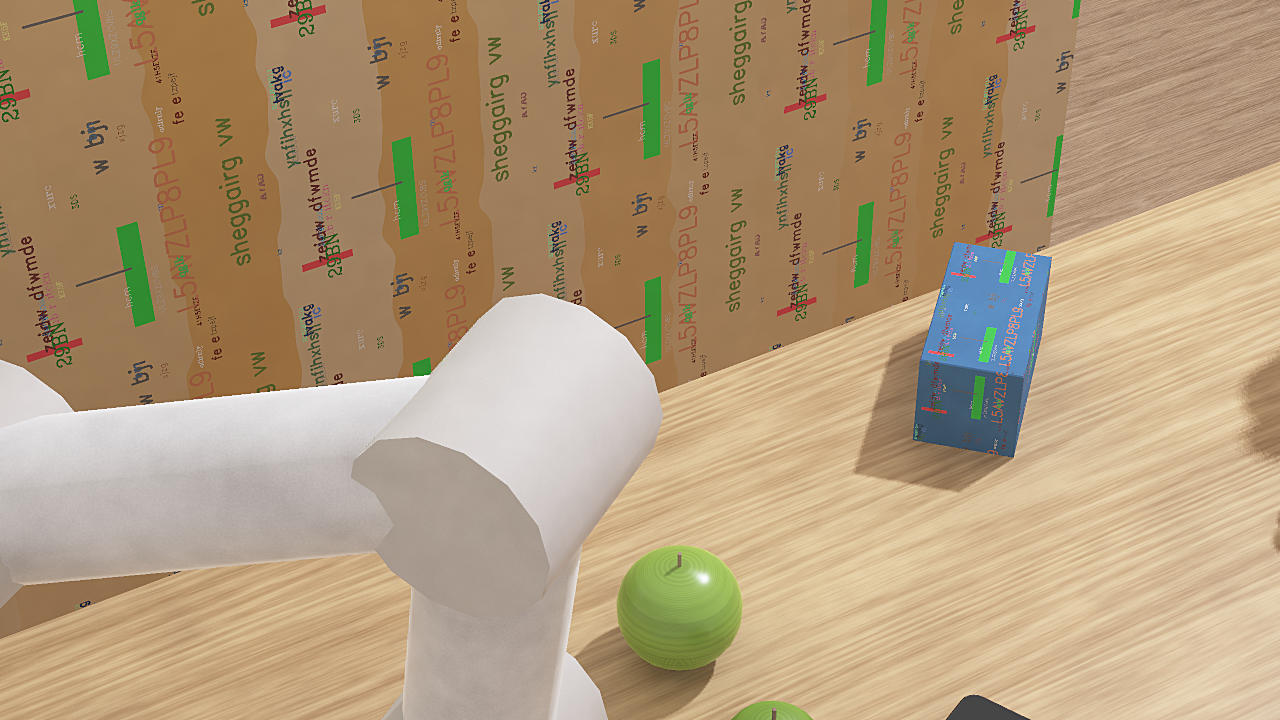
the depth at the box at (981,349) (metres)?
Looks like 1.52 meters.

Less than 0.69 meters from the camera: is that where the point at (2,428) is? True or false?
false

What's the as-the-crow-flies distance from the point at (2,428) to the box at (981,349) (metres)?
It comes to 0.69 meters.

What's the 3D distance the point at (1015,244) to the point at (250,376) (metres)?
The distance is about 0.77 meters.

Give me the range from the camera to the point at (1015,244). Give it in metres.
Its depth is about 2.20 meters.

